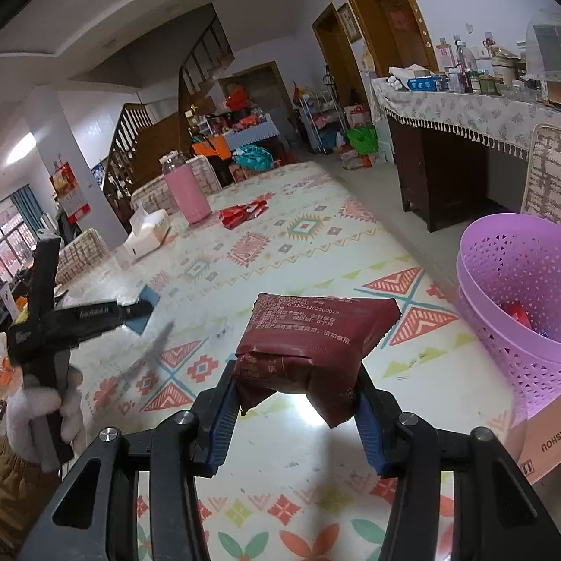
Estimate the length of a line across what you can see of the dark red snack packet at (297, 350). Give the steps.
True span ≈ 4.8 cm
Edge pixels: (240, 339), (361, 363)
Apparent span = √((361 - 240)² + (363 - 339)²) = 123 px
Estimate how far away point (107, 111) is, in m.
3.082
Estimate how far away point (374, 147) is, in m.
2.637
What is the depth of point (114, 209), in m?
2.748
